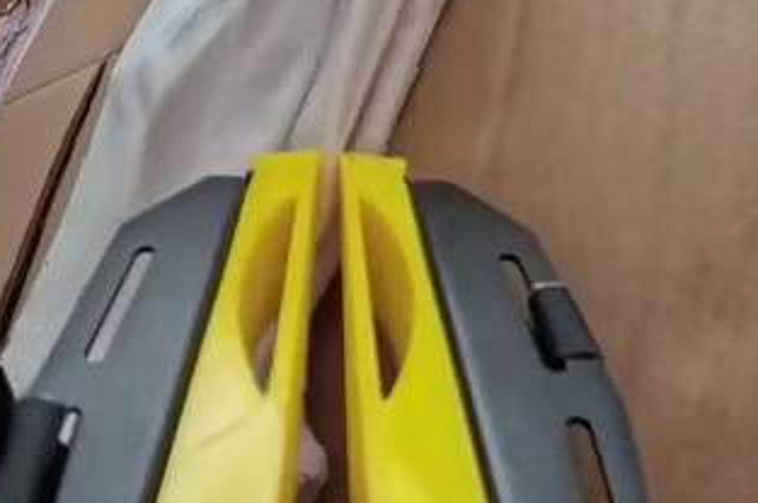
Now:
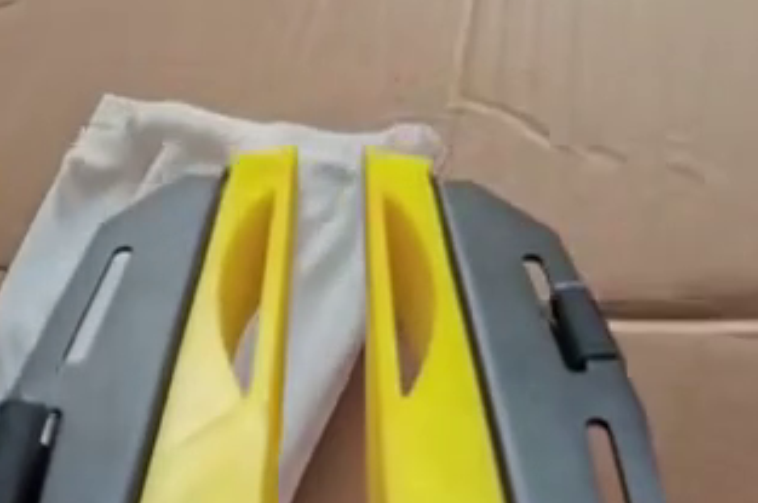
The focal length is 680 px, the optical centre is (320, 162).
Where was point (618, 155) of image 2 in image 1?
out of view
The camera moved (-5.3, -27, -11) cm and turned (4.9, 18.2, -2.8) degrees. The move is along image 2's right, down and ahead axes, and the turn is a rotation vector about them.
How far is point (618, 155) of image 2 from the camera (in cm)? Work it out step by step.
In image 1: out of view, so can't triangulate
Estimated depth ≈ 50.8 cm
